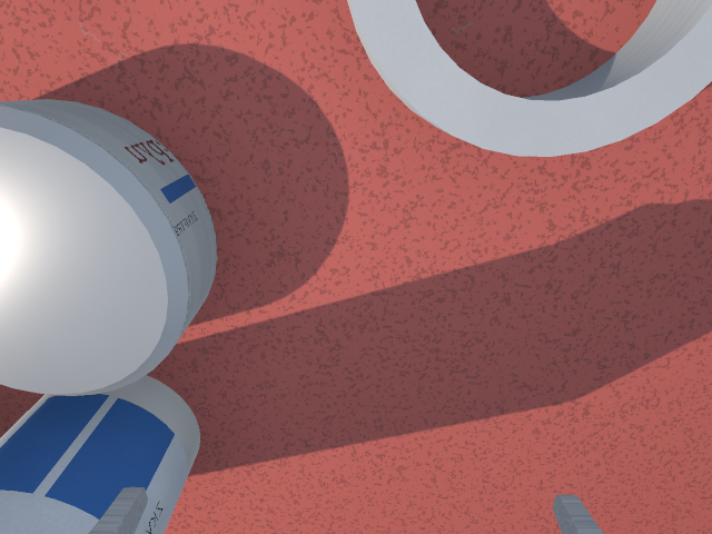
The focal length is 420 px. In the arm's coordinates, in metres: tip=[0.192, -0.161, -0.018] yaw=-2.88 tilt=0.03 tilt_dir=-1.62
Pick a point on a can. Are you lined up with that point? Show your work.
Can: pixel (94, 249)
Going straight down, the gripper lands at: (351, 358)
Offset right in the image ≈ -0.066 m
Offset up in the image ≈ 0.058 m
Image right, in the arm's axes = (cos(yaw), sin(yaw)) = (cos(-2.88), sin(-2.88)) = (-0.966, -0.259)
Image up, in the arm's axes = (-sin(yaw), cos(yaw)) = (0.259, -0.966)
Move = offset right × image right + offset up × image up = -0.066 × (-0.966, -0.259) + 0.058 × (0.259, -0.966) = (0.079, -0.039) m
Goal = tip + move = (0.192, -0.161) + (0.079, -0.039) = (0.271, -0.200) m
Length of the move = √(0.079² + (-0.039)²) = 0.088 m
Lined up (within 0.02 m)? 0.088 ≥ 0.02, so no
